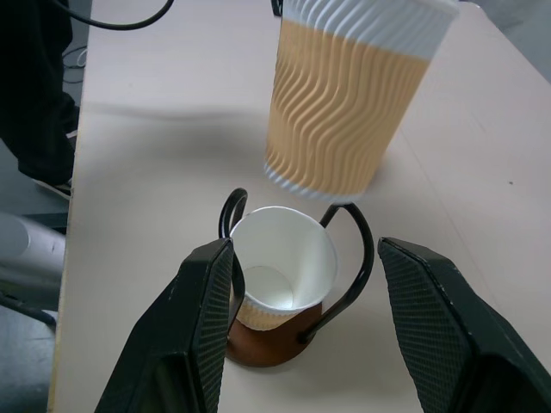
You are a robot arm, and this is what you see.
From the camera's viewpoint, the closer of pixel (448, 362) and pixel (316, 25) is pixel (448, 362).
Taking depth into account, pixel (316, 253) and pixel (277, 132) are 106 mm apart.
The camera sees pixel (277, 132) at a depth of 166 mm.
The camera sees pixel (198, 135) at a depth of 391 mm.
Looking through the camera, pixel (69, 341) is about 258 mm away.
